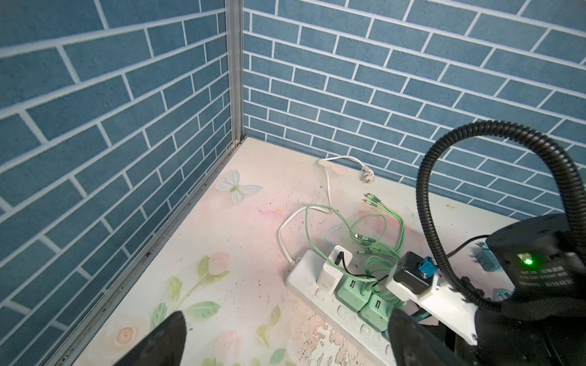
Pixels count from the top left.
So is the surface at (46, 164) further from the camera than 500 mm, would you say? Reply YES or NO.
NO
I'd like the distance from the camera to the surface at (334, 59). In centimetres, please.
about 51 cm
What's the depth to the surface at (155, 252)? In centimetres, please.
about 40 cm
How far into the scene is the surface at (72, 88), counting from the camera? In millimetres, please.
about 242 mm
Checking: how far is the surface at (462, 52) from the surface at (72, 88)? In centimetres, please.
about 68 cm
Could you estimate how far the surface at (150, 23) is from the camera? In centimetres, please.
about 31 cm
